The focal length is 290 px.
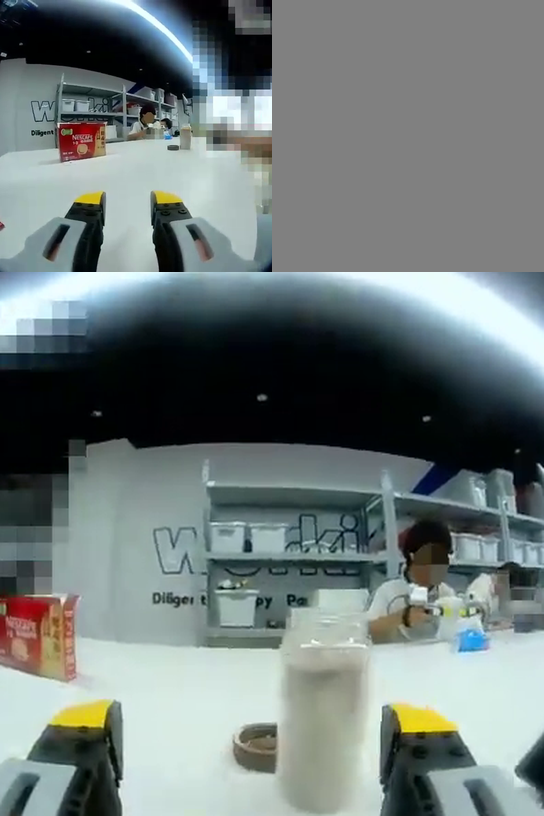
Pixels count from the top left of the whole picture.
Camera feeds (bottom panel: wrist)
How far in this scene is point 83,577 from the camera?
2.32 m

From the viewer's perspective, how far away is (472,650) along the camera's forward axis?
0.72m

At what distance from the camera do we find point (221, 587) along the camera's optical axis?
2.10 meters

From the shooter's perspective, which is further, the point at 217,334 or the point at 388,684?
the point at 217,334

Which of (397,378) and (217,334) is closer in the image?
(217,334)

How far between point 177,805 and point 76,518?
2.99 m

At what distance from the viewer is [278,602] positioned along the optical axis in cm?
266.5

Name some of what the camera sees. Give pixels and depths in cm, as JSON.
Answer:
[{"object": "cup", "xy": [325, 711], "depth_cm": 17.8}]

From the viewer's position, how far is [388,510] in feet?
7.35

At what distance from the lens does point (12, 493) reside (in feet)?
9.56

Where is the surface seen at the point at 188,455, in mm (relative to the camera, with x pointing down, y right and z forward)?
(-960, -869, 2909)

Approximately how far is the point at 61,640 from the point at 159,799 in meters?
0.41

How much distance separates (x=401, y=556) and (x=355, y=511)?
80.2 centimetres

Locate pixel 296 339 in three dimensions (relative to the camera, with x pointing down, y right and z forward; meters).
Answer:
(-1.486, 0.196, 1.716)

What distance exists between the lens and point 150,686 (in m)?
0.49

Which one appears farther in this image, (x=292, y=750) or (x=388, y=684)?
(x=388, y=684)

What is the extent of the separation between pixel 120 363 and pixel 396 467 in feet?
9.81

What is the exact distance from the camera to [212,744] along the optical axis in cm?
28.4
